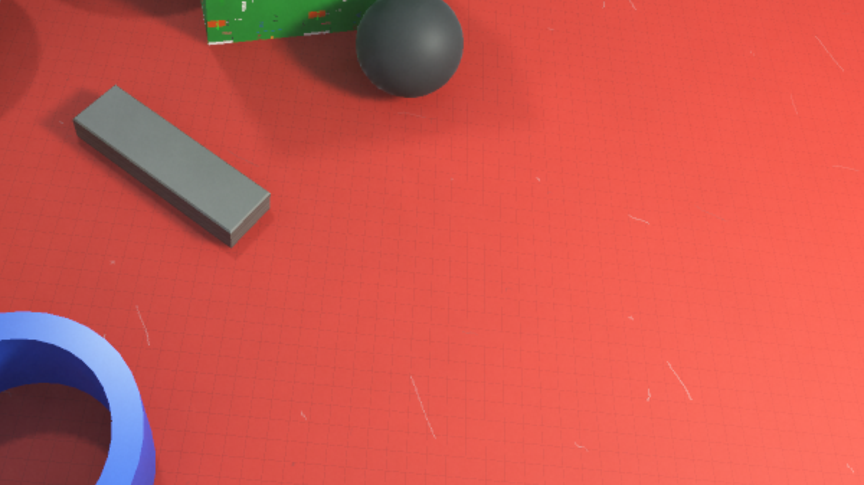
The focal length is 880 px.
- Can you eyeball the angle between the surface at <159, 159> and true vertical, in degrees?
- 90 deg
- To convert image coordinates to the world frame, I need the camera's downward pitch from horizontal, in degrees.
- 60 deg
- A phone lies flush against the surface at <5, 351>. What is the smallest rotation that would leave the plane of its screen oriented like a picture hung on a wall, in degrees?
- 0 deg
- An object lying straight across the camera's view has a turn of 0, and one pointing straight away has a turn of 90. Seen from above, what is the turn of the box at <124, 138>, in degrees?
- 34 deg
